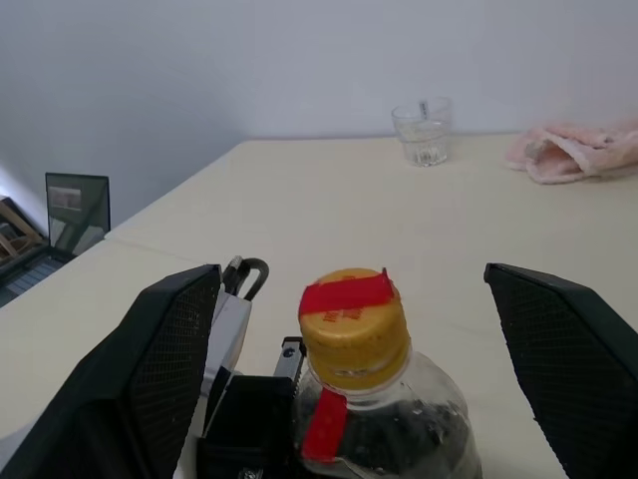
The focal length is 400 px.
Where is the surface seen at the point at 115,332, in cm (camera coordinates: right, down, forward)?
(-3.4, 1.5, 6.6)

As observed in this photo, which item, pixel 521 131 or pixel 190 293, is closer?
pixel 190 293

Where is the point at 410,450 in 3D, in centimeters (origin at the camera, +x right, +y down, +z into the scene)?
(2.7, 5.9, 11.1)

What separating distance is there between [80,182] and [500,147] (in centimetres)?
90.1

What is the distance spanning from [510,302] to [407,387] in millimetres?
39

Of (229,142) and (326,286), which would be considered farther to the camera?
(229,142)

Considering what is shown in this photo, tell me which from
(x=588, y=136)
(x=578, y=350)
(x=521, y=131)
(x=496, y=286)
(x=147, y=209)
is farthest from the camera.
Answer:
(x=147, y=209)

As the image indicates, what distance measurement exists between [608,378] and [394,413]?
2.37 inches

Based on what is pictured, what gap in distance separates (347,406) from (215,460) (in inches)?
2.40

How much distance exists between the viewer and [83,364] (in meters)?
0.061

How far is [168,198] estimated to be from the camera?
0.754m

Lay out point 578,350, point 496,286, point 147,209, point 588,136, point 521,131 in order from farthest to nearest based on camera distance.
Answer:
point 147,209 → point 521,131 → point 588,136 → point 496,286 → point 578,350

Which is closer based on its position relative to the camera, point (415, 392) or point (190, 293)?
point (190, 293)

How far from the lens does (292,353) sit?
0.664 feet

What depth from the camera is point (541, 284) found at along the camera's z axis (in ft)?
0.264

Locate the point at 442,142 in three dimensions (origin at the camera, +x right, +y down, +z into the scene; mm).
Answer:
(178, -140, 552)

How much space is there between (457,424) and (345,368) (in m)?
0.047

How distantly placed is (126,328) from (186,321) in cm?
1.4

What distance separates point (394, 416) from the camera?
11.0 centimetres

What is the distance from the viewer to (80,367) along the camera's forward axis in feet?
0.199

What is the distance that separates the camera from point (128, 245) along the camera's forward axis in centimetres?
62.9

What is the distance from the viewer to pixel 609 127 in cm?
48.3

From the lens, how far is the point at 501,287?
9.6cm
